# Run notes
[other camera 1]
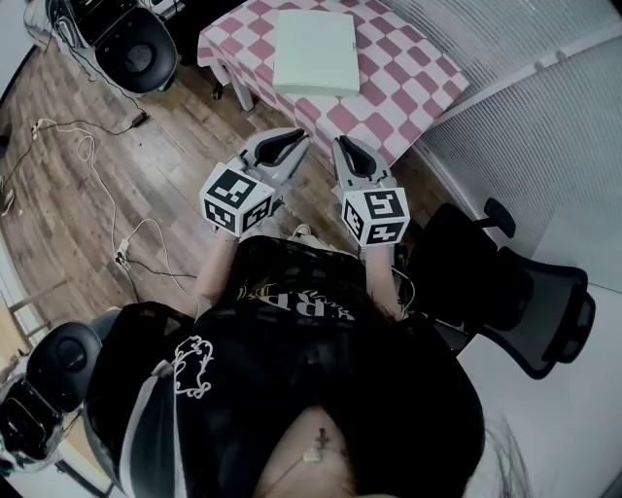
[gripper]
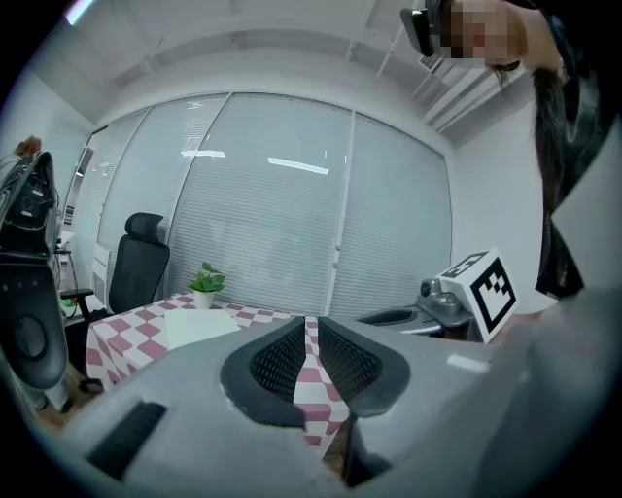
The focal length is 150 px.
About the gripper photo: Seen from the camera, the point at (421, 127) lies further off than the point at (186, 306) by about 63.7 centimetres.
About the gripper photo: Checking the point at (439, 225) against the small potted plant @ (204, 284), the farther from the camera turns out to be the point at (439, 225).
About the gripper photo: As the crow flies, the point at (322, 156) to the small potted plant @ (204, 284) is 105.7 centimetres.
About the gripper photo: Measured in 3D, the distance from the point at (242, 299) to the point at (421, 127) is 244.4 centimetres.
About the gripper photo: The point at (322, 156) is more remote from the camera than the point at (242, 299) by 13.3 centimetres.
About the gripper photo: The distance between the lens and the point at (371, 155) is 100.8 centimetres.
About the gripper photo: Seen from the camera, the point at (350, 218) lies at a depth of 93.1 centimetres.
